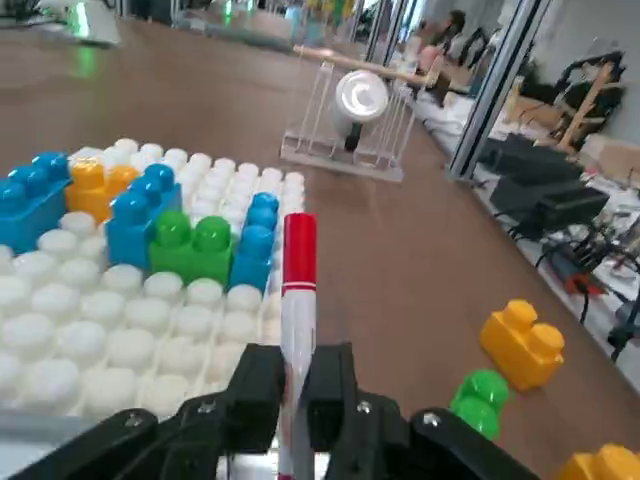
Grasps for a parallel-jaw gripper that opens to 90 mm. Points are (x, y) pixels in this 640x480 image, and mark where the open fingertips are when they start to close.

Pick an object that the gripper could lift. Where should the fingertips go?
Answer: [[83, 228], [193, 217]]

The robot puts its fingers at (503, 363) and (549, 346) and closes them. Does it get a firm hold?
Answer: Yes

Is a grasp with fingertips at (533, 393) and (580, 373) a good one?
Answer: No

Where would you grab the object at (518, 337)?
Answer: [[489, 311], [552, 385]]

